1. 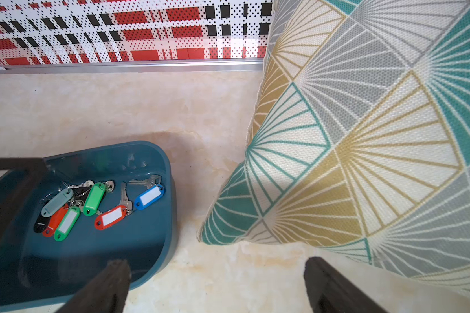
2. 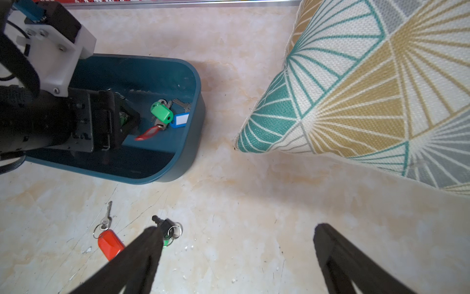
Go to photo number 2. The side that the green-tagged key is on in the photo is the left.
